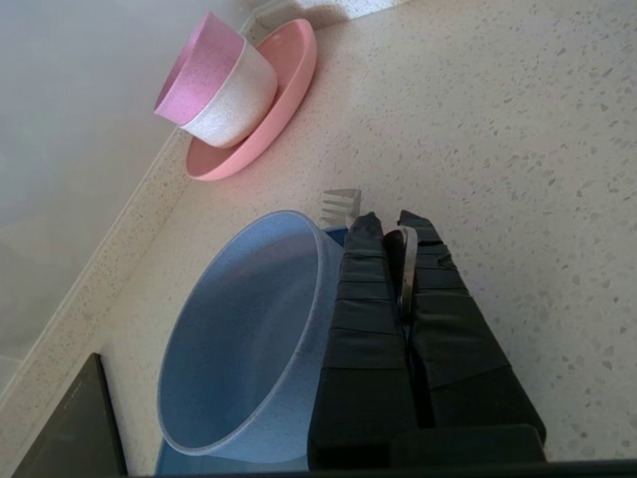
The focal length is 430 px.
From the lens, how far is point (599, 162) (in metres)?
0.176

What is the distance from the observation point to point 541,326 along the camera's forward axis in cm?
16.5

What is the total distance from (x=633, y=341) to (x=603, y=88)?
12.0cm

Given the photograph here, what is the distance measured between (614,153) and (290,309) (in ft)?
0.596

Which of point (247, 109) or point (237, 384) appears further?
point (247, 109)

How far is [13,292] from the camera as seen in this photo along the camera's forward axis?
49.5 centimetres

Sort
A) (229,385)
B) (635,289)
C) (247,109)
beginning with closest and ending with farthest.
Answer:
(635,289)
(229,385)
(247,109)

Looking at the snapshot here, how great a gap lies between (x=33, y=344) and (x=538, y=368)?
532mm

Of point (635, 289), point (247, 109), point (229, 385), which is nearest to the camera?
point (635, 289)

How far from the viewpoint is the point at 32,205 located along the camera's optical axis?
1.628 feet

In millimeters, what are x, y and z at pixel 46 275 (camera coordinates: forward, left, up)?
(507, 303, -41)

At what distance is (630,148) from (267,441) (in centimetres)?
18.8

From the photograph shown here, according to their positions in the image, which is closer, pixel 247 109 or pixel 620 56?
pixel 620 56

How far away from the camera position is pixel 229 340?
0.818ft

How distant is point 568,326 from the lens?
157 mm

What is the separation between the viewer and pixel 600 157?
177 millimetres

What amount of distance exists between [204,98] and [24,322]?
32.7 centimetres

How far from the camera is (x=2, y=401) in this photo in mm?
492

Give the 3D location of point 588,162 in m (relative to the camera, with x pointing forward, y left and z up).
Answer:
(0.180, -0.118, 0.034)

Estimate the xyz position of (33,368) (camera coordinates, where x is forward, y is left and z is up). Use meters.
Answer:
(0.496, 0.311, -0.142)

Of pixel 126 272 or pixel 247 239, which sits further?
pixel 126 272

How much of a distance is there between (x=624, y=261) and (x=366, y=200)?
154 millimetres

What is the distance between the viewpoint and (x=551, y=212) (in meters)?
0.183
